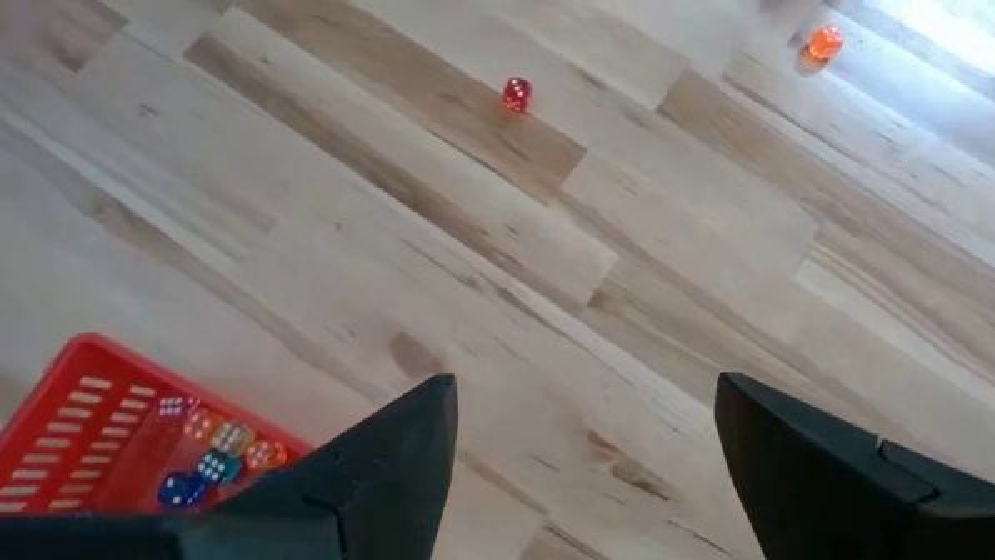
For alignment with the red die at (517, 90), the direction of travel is left.
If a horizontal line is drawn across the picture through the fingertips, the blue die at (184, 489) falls below it.
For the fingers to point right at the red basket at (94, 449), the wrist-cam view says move down.
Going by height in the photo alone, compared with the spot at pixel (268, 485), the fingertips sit higher.
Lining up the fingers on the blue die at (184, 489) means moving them 0.18 meters to the left and 0.11 meters down.
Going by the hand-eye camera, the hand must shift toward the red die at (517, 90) up.
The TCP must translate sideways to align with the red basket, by 0.22 meters to the left.
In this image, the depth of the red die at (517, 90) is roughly 0.31 meters.
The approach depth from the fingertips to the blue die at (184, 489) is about 0.11 meters.
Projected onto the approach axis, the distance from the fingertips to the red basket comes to 0.11 meters.
